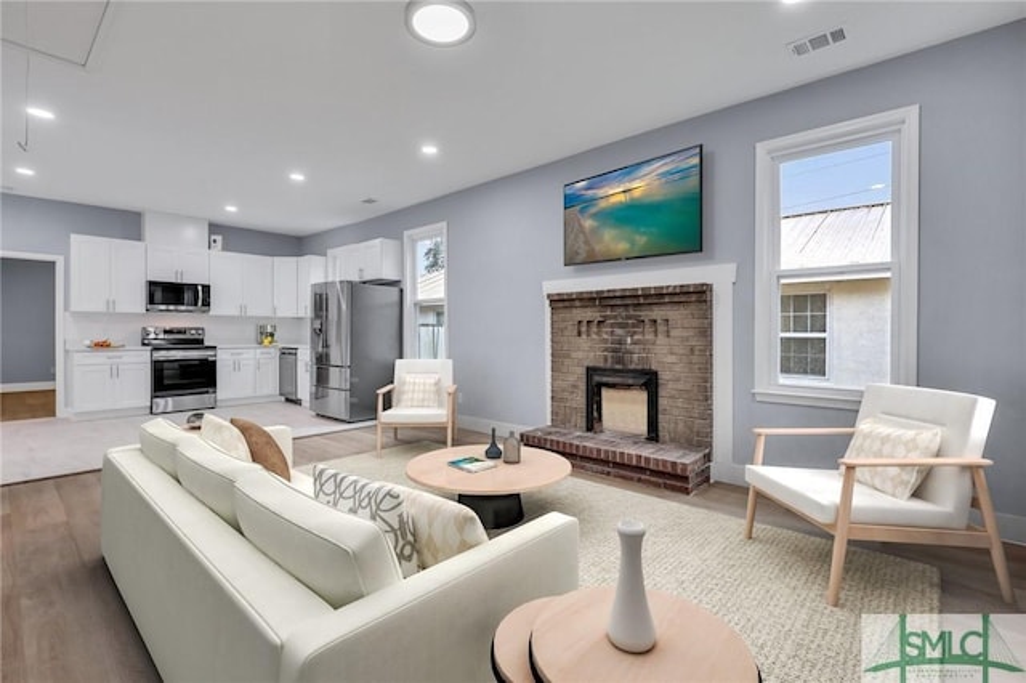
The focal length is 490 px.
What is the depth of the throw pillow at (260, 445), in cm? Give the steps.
Edge pixels: (230, 418), (290, 481)
True size ≈ 37.1 cm
Size in the image = sqrt((290 - 230)^2 + (481 - 418)^2) = 87 px
Distance = focal length * true size / size in the image = 490 * 37.1 / 87 = 209.0 cm
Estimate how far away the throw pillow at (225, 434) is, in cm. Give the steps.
Edge pixels: (200, 424), (250, 452)
True size ≈ 24.0 cm
Size in the image = sqrt((250 - 200)^2 + (452 - 424)^2) = 57 px
Distance = focal length * true size / size in the image = 490 * 24.0 / 57 = 206.3 cm
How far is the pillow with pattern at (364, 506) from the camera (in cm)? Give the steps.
Edge pixels: (313, 469), (420, 566)
True size ≈ 38.4 cm
Size in the image = sqrt((420 - 313)^2 + (566 - 469)^2) = 144 px
Distance = focal length * true size / size in the image = 490 * 38.4 / 144 = 130.7 cm
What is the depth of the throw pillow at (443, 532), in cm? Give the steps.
Edge pixels: (400, 486), (423, 569)
True size ≈ 22.6 cm
Size in the image = sqrt((423 - 400)^2 + (569 - 486)^2) = 86 px
Distance = focal length * true size / size in the image = 490 * 22.6 / 86 = 128.8 cm
